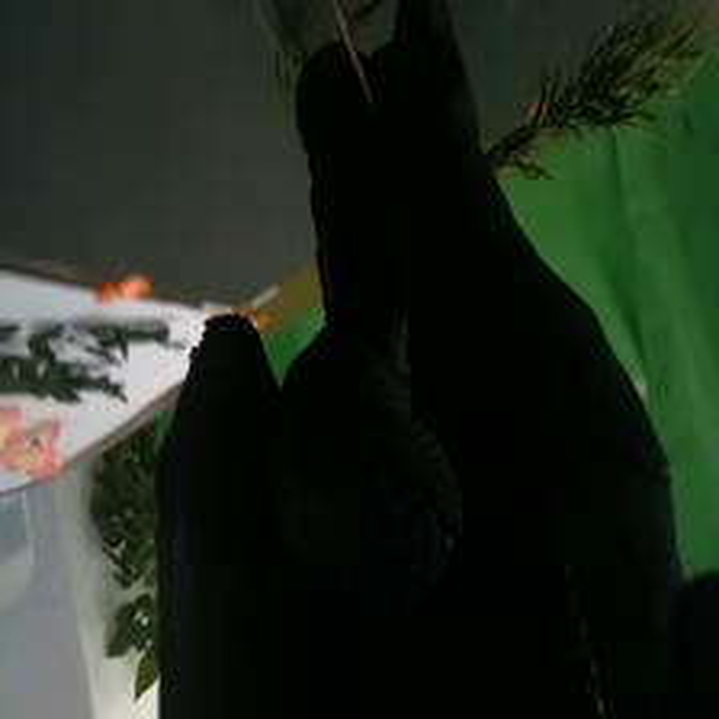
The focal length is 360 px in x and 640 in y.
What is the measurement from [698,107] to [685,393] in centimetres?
47.1

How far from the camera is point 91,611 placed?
2.545 m

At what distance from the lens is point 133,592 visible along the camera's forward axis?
278.2cm

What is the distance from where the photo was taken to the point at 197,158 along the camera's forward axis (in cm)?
15.0

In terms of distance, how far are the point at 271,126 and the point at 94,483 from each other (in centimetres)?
329.8

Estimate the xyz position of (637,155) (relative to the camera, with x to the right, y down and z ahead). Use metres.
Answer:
(0.873, -0.362, 1.145)

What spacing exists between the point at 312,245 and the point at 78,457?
0.364 metres

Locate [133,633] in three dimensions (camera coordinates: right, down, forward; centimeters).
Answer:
(-175.3, 118.7, 274.2)

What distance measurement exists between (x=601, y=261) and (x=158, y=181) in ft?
4.363

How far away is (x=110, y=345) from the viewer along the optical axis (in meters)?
0.240

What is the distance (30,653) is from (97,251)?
3.030 m

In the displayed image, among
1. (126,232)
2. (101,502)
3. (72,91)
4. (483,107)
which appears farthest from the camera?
(101,502)

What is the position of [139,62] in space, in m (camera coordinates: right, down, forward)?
(-0.066, -0.049, 0.107)

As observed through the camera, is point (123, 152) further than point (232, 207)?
No

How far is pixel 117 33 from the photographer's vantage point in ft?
0.319

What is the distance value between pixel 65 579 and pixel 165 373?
2898 mm

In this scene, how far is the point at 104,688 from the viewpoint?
2531mm

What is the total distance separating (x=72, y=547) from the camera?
2504mm

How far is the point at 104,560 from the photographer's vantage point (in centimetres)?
268.9

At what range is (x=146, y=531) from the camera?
2.765 metres

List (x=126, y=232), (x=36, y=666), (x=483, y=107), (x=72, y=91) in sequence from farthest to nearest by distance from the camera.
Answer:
(x=36, y=666), (x=483, y=107), (x=126, y=232), (x=72, y=91)

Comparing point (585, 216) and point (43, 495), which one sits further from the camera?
point (43, 495)

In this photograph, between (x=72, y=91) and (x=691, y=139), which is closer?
(x=72, y=91)
